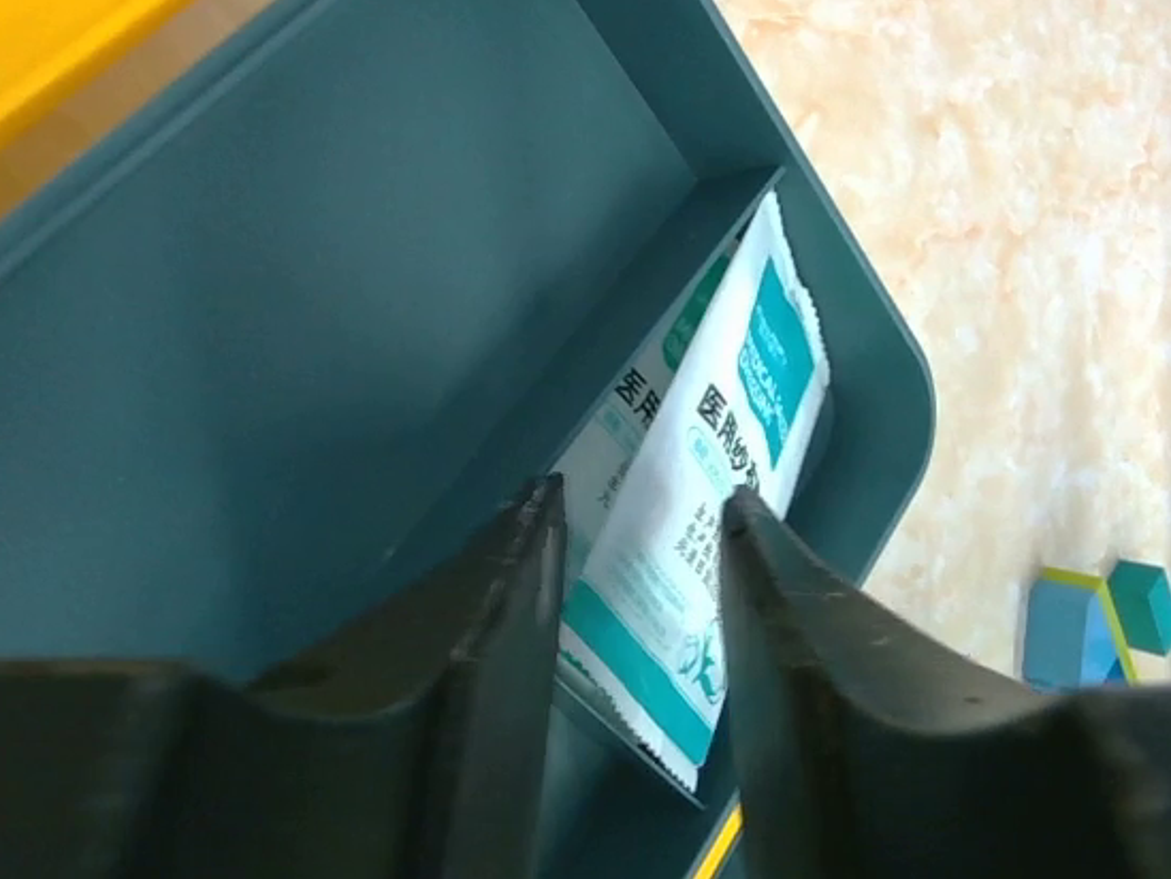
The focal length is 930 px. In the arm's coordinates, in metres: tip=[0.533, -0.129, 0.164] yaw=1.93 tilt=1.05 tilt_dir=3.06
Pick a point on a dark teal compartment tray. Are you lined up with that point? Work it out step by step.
Dark teal compartment tray: at (190, 414)
Going straight down, the gripper lands at: (605, 503)
Gap right in the image ~ -0.060 m
Gap up in the image ~ 0.014 m
Image right, in the arm's axes = (cos(yaw), sin(yaw)) = (cos(1.93), sin(1.93)) = (-0.352, 0.936)
Image up, in the arm's axes = (-sin(yaw), cos(yaw)) = (-0.936, -0.352)
Move = gap right * image right + gap up * image up = -0.060 * (-0.352, 0.936) + 0.014 * (-0.936, -0.352) = (0.008, -0.061) m
Goal = tip + move = (0.533, -0.129) + (0.008, -0.061) = (0.541, -0.190) m
Distance to move = sqrt(0.008**2 + (-0.061)**2) = 0.062 m
Lined up (within 0.02 m)? 0.062 >= 0.02, so no
